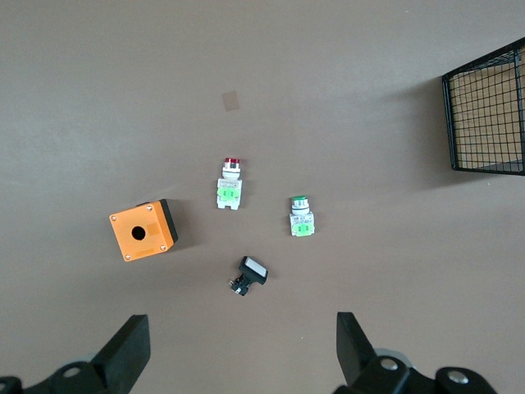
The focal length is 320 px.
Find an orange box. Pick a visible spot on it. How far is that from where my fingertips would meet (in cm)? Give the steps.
Where the fingertips would meet: at (245, 320), depth: about 16.4 cm
Orange box: at (144, 230), depth: about 49.2 cm
Ahead = object depth - fingertip depth = 49.2 - 16.4 = 32.8 cm
Right of the fingertips: about -17.6 cm
Down from the fingertips: about -1.6 cm
Total distance = sqrt(ahead^2 + right^2 + down^2) = sqrt(32.8^2 + (-17.6)^2 + (-1.6)^2) = 37.3 cm
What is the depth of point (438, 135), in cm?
52.4
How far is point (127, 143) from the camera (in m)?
0.53
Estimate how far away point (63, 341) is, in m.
0.58
